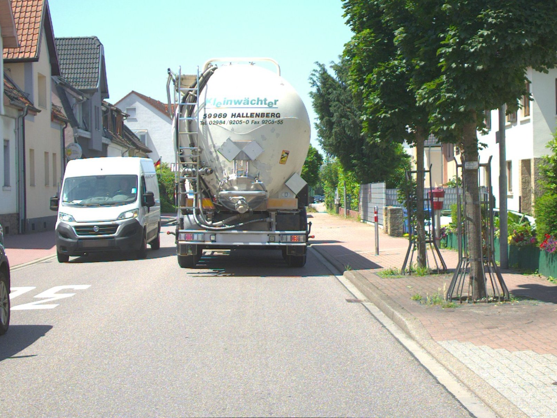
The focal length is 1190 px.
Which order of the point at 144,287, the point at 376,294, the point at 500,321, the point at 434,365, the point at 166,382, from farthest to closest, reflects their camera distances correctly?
the point at 144,287 → the point at 376,294 → the point at 500,321 → the point at 434,365 → the point at 166,382

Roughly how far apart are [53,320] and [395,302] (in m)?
4.22

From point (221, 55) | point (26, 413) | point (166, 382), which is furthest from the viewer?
point (221, 55)

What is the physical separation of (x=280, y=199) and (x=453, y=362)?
36.1 ft

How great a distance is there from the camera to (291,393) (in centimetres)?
887

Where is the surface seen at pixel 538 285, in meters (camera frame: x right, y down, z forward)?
(3.66, 1.06, 16.83)

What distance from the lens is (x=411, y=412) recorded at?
8.13 m

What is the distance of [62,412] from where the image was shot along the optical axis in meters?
8.09

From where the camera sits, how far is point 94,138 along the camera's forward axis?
188 ft

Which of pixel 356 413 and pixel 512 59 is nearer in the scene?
pixel 356 413

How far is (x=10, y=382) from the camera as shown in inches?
372

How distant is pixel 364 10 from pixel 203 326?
7.98 metres

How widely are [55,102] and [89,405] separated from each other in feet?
131

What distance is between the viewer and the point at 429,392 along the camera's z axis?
29.2ft

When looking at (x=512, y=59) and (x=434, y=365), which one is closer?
(x=434, y=365)

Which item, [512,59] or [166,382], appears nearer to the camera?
[166,382]

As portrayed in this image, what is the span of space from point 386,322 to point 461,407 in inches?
216

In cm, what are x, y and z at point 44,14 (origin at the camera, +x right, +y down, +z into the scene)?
(-891, -737, 4536)

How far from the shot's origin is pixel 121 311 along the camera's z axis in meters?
14.7

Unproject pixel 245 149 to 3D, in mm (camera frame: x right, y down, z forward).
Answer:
(-569, -1011, 20509)

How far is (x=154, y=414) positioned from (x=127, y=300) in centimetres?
852

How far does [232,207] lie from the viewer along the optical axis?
21227 millimetres

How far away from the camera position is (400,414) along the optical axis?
8.11m
